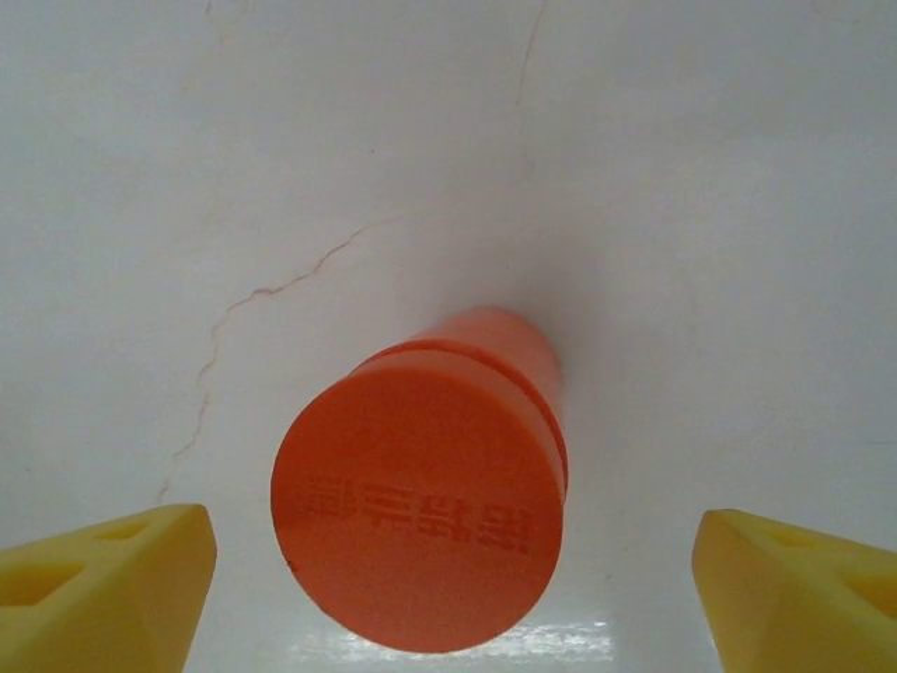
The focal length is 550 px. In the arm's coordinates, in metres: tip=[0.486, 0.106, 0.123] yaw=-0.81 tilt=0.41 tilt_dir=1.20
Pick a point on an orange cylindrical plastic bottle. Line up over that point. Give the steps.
Orange cylindrical plastic bottle: pixel (418, 483)
Where the gripper would land: (453, 533)
Gap right in the picture ≈ -0.005 m
Gap up in the picture ≈ 0.011 m
Picture right, in the arm's axes = (cos(yaw), sin(yaw)) = (cos(-0.81), sin(-0.81)) = (0.689, -0.724)
Picture up, in the arm's axes = (-sin(yaw), cos(yaw)) = (0.724, 0.689)
Move = gap right × picture right + gap up × picture up = -0.005 × (0.689, -0.724) + 0.011 × (0.724, 0.689) = (0.005, 0.011) m
Target = tip + move = (0.486, 0.106) + (0.005, 0.011) = (0.491, 0.117) m
Length of the move = √(0.005² + 0.011²) = 0.012 m
Already lined up (within 0.02 m)? 0.012 < 0.02, so yes
